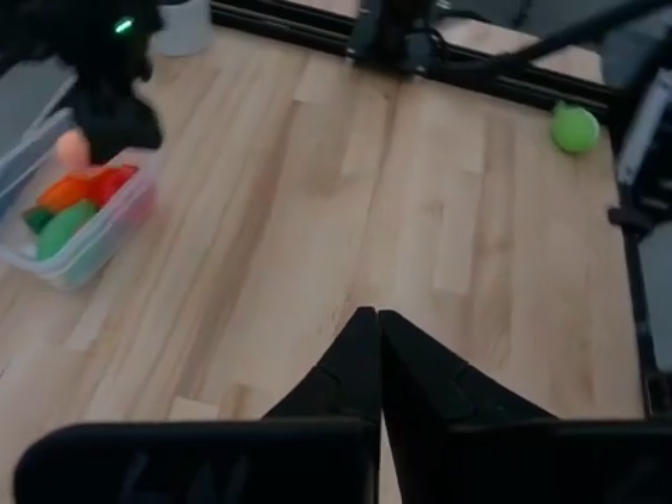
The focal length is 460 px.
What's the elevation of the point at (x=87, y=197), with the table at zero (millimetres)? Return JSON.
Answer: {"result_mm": 36}
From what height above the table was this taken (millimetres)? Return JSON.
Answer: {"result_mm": 451}
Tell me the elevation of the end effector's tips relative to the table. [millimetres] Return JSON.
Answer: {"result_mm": 348}
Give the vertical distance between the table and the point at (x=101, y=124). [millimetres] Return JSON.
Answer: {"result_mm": 205}
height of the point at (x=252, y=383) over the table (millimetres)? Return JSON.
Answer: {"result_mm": 0}
